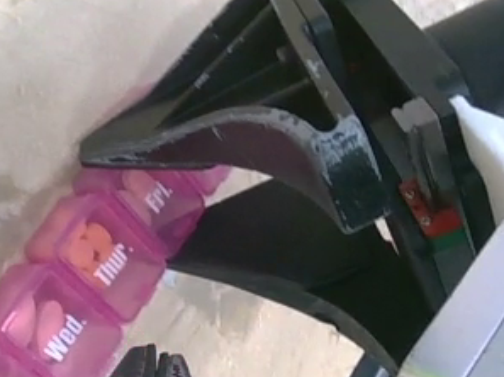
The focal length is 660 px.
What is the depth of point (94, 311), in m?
0.212
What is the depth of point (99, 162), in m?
0.209
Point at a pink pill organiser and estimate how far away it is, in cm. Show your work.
Position in the image: (165, 202)
Endpoints: (111, 169), (193, 228)
Size in pixels = sqrt((193 - 111)^2 + (228 - 169)^2) = 101 px
Real size: about 3.6 cm
Depth = focal length * real size / size in pixels = 660 * 3.6 / 101 = 23.5 cm
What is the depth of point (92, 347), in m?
0.212
